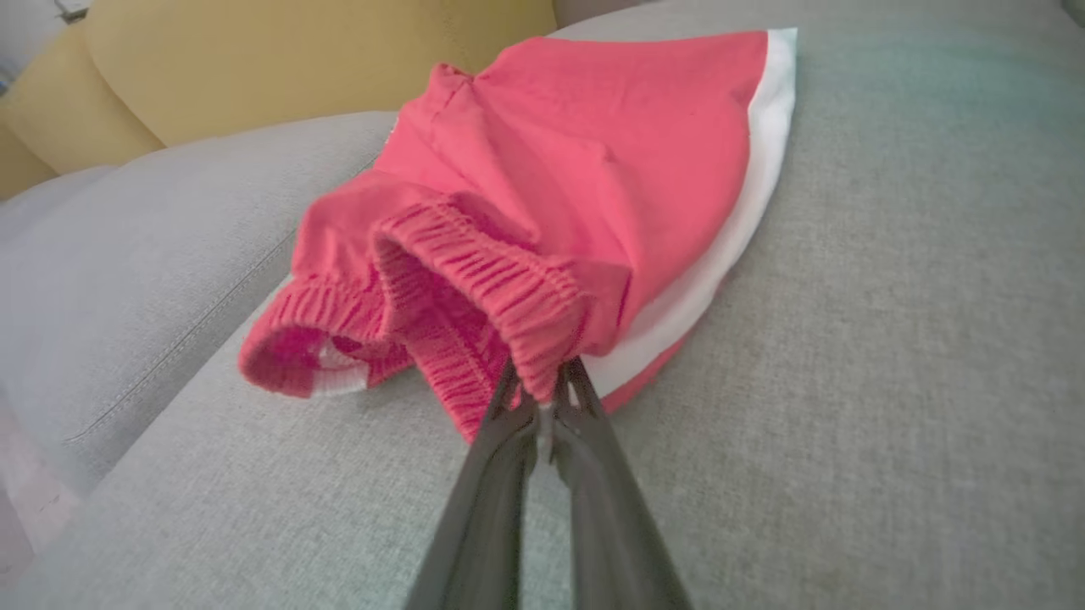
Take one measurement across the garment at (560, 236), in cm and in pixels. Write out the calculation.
Physical size ≈ 16.0 cm
Edges: (297, 246), (752, 230)
Size in the image = √((752 - 297)² + (246 - 230)²) = 455 px
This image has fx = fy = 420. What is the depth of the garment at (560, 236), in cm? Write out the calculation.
Depth = focal length · physical size / size in the image = 420 · 16.0 / 455 = 14.8 cm
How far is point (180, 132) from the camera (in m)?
1.067
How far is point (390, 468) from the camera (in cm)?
13.7
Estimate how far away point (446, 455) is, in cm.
13.3
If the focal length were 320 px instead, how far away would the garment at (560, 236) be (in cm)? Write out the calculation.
Depth = focal length · physical size / size in the image = 320 · 16.0 / 455 = 11.3 cm
